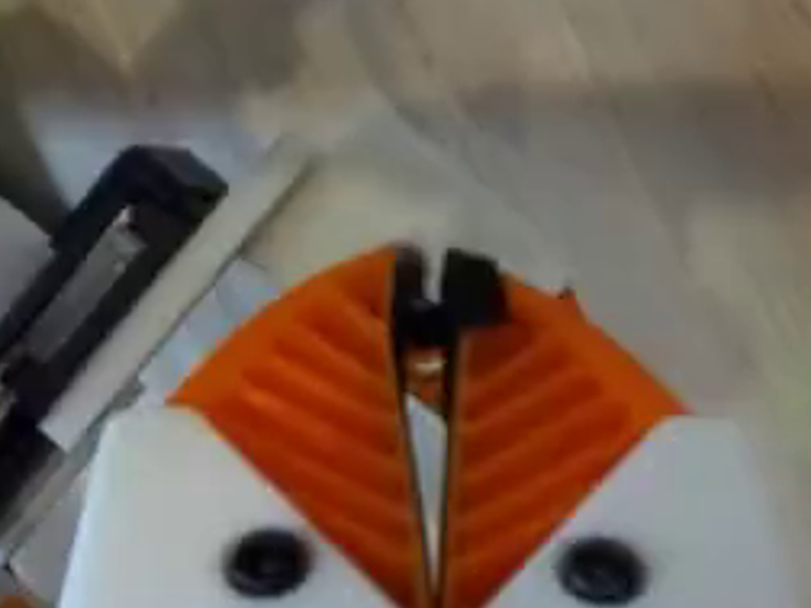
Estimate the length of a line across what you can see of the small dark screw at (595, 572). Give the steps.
Actual span ≈ 1.0 cm
Edge pixels: (558, 572), (645, 572)
Span in pixels = 645 − 558 = 87 px
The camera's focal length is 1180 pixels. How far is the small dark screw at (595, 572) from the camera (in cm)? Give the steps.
Distance = focal length × actual span / span in pixels = 1180 × 1.0 / 87 = 13.6 cm
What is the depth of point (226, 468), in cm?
15.3
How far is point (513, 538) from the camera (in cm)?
14.8
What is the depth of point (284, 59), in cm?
40.0
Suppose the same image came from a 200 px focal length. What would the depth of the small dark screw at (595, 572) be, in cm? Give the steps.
Distance = focal length × actual span / span in pixels = 200 × 1.0 / 87 = 2.3 cm
